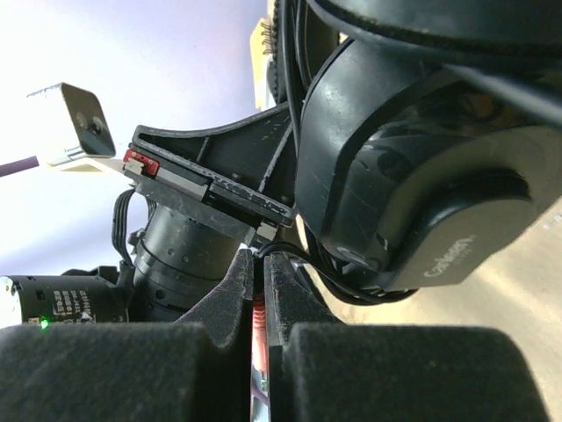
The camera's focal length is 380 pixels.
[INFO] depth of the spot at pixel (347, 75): 94 mm.
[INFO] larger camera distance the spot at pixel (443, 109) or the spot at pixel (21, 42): The spot at pixel (21, 42).
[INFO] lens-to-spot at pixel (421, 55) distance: 76 mm.
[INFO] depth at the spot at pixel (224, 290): 99 mm.
